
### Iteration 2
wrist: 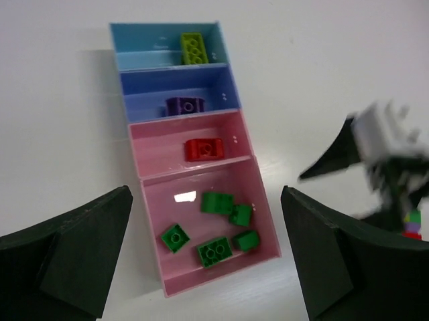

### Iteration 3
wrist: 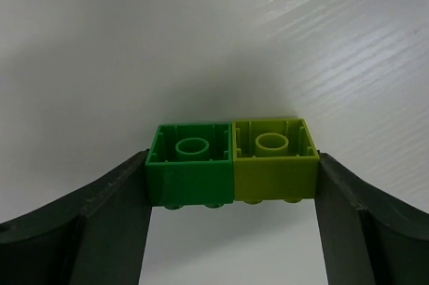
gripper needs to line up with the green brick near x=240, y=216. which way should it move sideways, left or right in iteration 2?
right
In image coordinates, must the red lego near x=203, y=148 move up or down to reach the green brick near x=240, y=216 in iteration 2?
down
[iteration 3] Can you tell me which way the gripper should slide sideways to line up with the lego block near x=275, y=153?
right
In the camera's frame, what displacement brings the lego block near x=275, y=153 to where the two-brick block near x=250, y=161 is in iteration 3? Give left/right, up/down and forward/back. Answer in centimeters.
left: 1.0; down: 0.2; back: 0.7
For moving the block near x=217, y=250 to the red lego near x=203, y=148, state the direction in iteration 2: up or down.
up
